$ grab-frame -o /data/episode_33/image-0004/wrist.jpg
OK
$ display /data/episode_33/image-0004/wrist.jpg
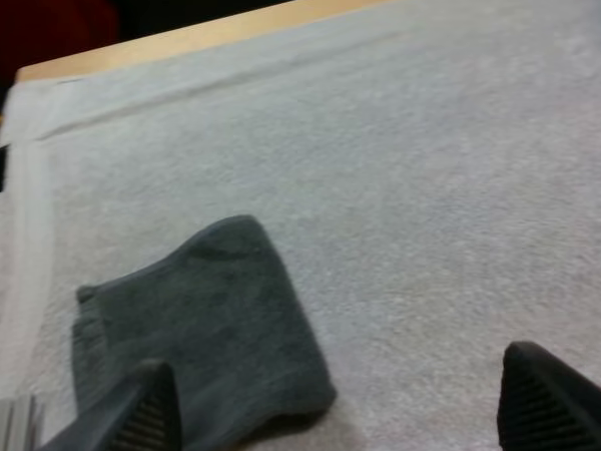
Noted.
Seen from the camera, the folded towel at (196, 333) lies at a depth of 361 millimeters.
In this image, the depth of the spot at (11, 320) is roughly 412 millimeters.
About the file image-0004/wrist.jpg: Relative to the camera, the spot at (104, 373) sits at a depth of 360 millimeters.
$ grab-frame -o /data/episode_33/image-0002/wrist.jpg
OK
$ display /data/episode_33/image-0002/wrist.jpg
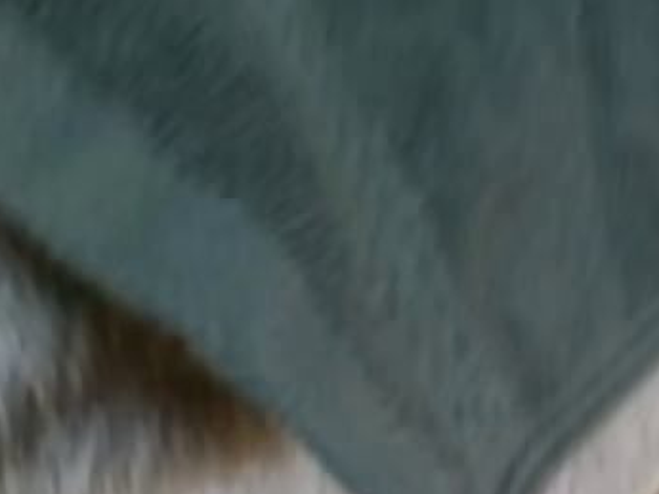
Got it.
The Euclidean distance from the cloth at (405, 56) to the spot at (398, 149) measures 11 millimeters.
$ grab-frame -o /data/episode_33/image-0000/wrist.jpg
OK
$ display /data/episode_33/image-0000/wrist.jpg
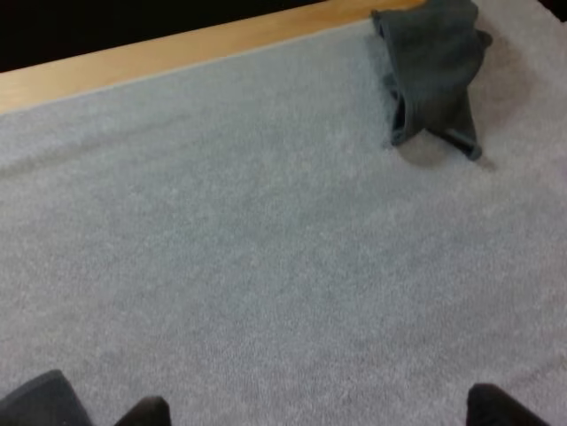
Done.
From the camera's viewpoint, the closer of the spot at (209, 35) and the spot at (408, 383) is the spot at (408, 383).
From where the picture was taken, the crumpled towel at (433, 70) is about 505 millimeters away.
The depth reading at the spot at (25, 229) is 426 millimeters.
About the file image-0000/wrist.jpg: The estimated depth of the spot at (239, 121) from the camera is 484 millimeters.
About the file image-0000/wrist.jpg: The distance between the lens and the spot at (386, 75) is 520 millimeters.
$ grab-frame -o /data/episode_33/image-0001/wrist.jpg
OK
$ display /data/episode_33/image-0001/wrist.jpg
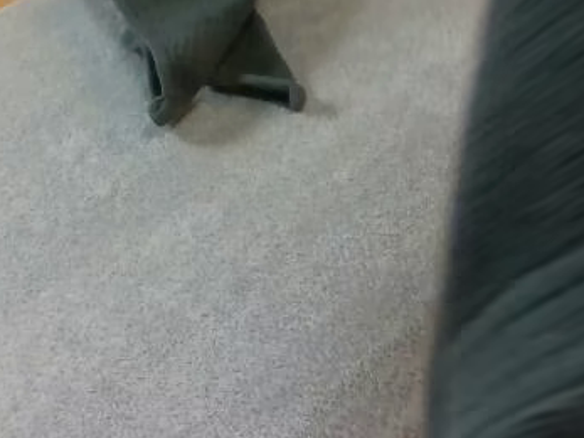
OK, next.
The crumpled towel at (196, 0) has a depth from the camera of 590 millimeters.
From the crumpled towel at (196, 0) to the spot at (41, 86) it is 100 millimeters.
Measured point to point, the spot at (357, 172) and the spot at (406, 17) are 130 millimeters apart.
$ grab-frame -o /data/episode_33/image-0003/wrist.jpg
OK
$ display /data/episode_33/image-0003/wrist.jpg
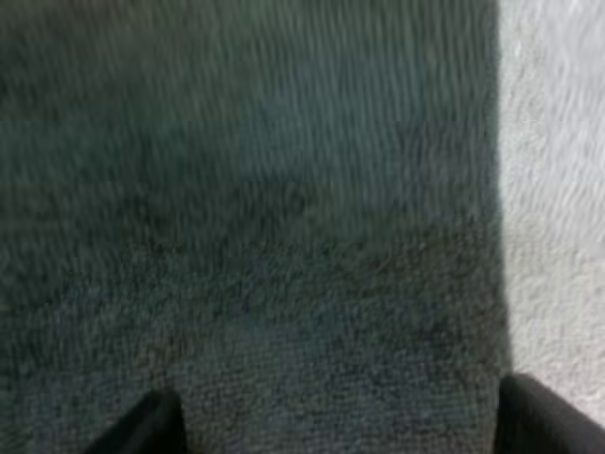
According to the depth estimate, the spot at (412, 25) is 115 millimeters from the camera.
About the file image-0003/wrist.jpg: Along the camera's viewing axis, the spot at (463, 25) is 116 millimeters out.
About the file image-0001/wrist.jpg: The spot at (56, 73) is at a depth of 592 millimeters.
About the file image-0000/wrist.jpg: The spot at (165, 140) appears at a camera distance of 469 millimeters.
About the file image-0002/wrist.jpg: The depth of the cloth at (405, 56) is 133 millimeters.
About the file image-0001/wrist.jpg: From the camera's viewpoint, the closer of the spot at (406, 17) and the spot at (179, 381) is the spot at (179, 381).
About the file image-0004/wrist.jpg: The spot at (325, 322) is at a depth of 356 millimeters.
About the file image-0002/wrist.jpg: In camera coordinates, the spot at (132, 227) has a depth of 117 millimeters.
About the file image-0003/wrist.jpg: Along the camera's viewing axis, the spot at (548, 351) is 140 millimeters out.
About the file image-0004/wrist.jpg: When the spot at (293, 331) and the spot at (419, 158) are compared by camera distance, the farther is the spot at (419, 158).
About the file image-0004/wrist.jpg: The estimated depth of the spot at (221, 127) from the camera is 494 millimeters.
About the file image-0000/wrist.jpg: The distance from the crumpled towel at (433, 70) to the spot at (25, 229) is 379 millimeters.
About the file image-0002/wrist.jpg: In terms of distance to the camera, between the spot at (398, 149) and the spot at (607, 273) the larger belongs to the spot at (607, 273).
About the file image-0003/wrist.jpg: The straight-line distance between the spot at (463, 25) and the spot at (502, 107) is 19 millimeters.
